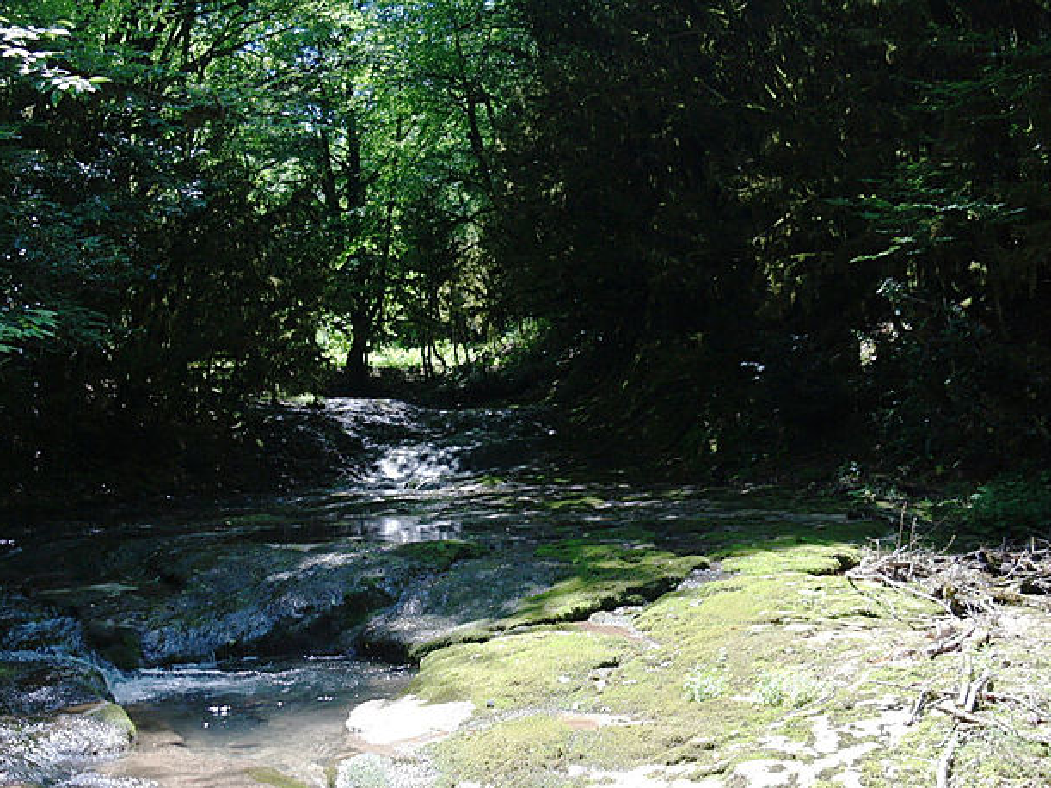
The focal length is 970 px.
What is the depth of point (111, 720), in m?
5.176
